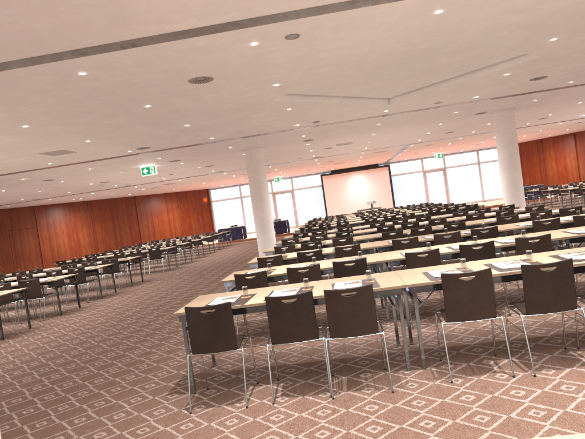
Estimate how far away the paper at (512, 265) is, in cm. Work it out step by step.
Opposite edges: (495, 266), (527, 262)
True size ≈ 32.4 cm
Size in the image = √((527 − 495)² + (266 − 262)²) = 32 px
Focal length ≈ 510 px
Distance from the camera = focal length × true size / size in the image = 510 × 32.4 / 32 = 516.4 cm
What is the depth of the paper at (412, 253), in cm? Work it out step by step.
Opposite edges: (402, 254), (426, 253)
True size ≈ 33.4 cm
Size in the image = √((426 − 402)² + (254 − 253)²) = 24 px
Distance from the camera = focal length × true size / size in the image = 510 × 33.4 / 24 = 709.8 cm
